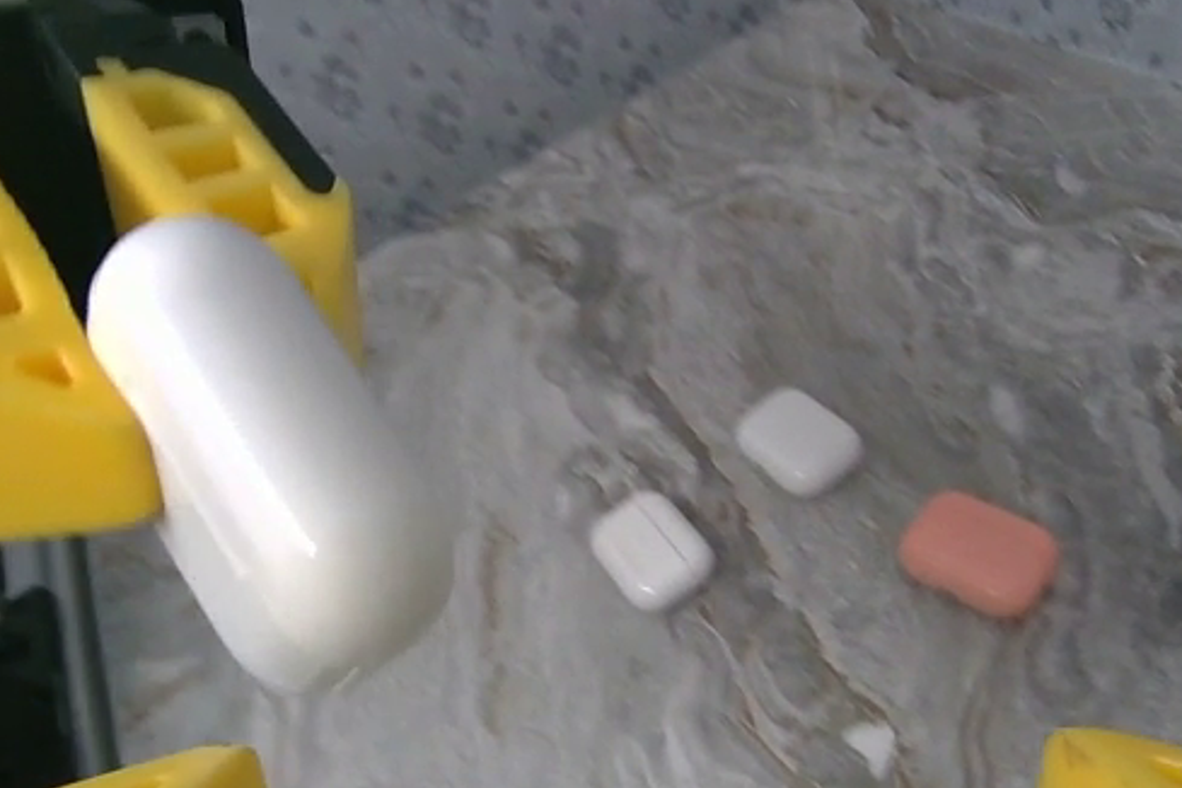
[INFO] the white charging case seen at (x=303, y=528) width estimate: 28 mm.
